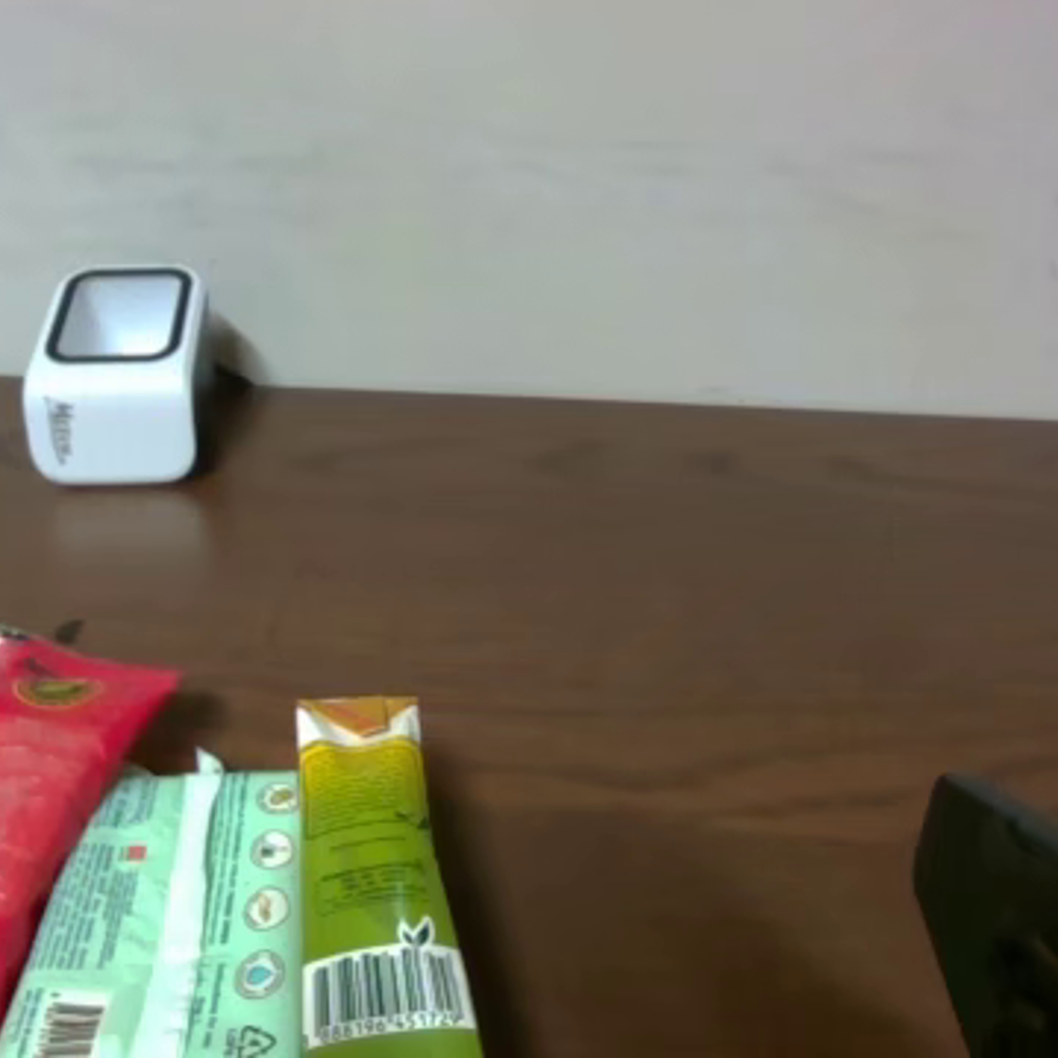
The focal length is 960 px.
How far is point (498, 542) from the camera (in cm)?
46.4
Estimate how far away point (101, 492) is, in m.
0.511
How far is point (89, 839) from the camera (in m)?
0.277
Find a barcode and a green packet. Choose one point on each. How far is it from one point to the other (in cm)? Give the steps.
Barcode: at (380, 988), depth: about 19.9 cm
Green packet: at (166, 956), depth: about 24.7 cm
Gap in the image plane: about 6.0 cm
Depth gap = 24.7 - 19.9 = 4.8 cm
Straight-line distance = sqrt(gap in the image plane^2 + depth gap^2) = sqrt(6.0^2 + 4.8^2) = 7.7 cm
